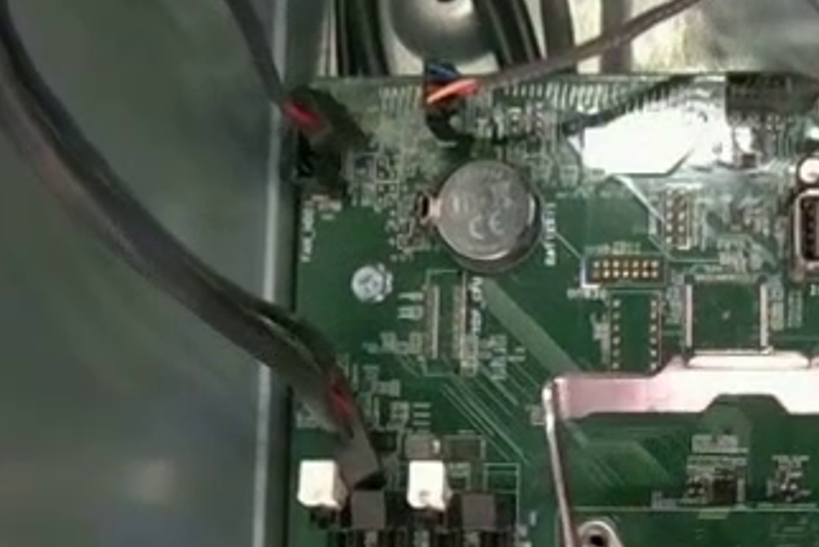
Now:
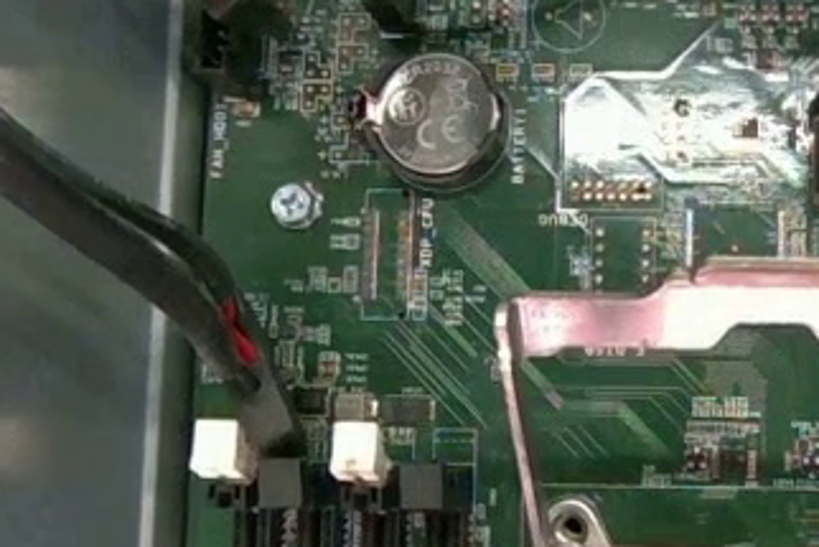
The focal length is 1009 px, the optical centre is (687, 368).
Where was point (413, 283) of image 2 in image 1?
[465, 346]
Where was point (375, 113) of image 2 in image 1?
[435, 210]
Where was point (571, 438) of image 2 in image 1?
[594, 470]
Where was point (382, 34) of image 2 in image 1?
[439, 143]
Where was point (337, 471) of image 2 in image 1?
[412, 501]
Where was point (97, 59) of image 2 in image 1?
[223, 180]
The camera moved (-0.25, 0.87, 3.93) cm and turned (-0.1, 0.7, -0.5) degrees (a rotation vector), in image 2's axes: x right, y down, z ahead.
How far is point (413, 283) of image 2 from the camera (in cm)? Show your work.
In image 1: (465, 346)
Lens distortion: small
Corrected for the turn = (465, 346) rotated by (0.1, -0.7, 0.5) degrees = (452, 342)
Shift in y = 342 - 283 = 59 px
Pixels from centre = 342 - 368 = -26 px
Depth = (focal length * move down - pixels from centre * move ahead) / shift = (1009 * 0.87 - (-26) * 3.93) / 59 = (877.83 - (-102.18)) / 59 = 980.01 / 59 = 16.6 cm
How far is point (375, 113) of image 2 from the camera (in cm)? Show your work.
In image 1: (435, 210)
Lens distortion: small
Corrected for the turn = (435, 210) rotated by (0.1, -0.7, 0.5) degrees = (423, 205)
Shift in y = 205 - 113 = 92 px
Pixels from centre = 205 - 368 = -163 px
Depth = (focal length * move down - pixels from centre * move ahead) / shift = (1009 * 0.87 - (-163) * 3.93) / 92 = (877.83 - (-640.59)) / 92 = 1518.42 / 92 = 16.5 cm
